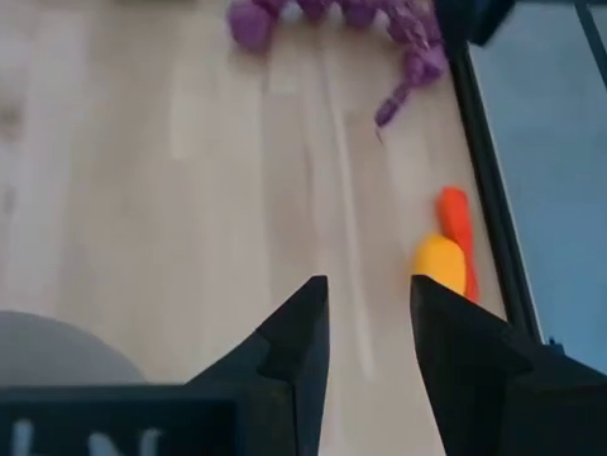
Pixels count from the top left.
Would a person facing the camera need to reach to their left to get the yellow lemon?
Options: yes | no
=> yes
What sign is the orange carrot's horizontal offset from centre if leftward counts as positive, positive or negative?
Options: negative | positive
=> negative
